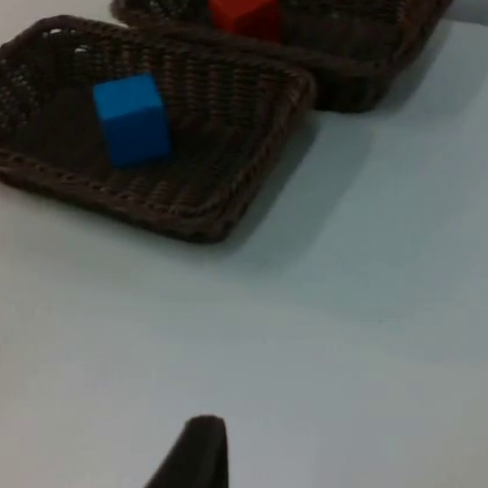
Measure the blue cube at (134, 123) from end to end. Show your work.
True size: about 6.9 cm
Endpoints: (122, 79), (145, 161)
Size in pixels = sqrt((145 - 122)^2 + (161 - 79)^2) = 85 px
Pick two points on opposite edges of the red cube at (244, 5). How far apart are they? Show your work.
True size: about 6.7 cm
Endpoints: (208, 0), (280, 11)
Size in pixels = sqrt((280 - 208)^2 + (11 - 0)^2) = 73 px
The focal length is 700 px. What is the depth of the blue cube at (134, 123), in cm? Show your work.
Depth = focal length * true size / size in pixels = 700 * 6.9 / 85 = 56.8 cm
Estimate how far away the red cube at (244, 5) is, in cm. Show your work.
Depth = focal length * true size / size in pixels = 700 * 6.7 / 73 = 64.2 cm
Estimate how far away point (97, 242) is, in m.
0.554
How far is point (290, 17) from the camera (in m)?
0.722
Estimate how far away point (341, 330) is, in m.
0.479
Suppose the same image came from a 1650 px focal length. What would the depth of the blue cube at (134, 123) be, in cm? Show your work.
Depth = focal length * true size / size in pixels = 1650 * 6.9 / 85 = 133.9 cm
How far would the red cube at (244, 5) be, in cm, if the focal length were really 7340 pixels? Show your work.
Depth = focal length * true size / size in pixels = 7340 * 6.7 / 73 = 673.7 cm
